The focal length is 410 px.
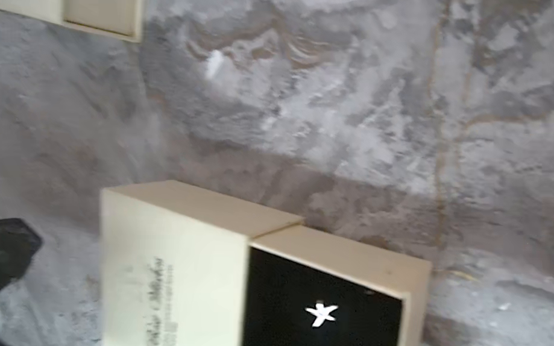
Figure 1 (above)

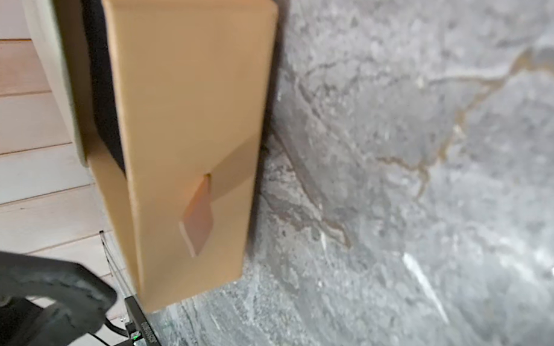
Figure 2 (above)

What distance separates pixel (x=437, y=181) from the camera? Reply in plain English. Maybe 6 cm.
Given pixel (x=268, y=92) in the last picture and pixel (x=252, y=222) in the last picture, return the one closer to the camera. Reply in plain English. I'd say pixel (x=268, y=92) in the last picture.
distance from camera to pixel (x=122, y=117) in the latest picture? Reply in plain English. Roughly 9 cm from the viewpoint.
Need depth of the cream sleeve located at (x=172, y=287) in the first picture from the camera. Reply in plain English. The camera is 17 cm from the cream sleeve located at (x=172, y=287) in the first picture.
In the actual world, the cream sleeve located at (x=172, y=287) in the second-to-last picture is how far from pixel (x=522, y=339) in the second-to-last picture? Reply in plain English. Just about 13 cm.
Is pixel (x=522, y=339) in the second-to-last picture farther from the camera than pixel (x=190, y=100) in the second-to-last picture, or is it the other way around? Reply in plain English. It would be pixel (x=190, y=100) in the second-to-last picture.
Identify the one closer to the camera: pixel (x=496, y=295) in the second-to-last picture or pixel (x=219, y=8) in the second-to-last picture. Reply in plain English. The nearer one is pixel (x=496, y=295) in the second-to-last picture.
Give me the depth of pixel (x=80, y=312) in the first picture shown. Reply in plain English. Around 28 cm.
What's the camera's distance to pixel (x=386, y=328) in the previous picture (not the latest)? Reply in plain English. 13 cm from the camera.
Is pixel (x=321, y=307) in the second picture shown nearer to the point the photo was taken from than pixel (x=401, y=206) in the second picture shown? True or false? false
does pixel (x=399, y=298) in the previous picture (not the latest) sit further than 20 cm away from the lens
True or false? false
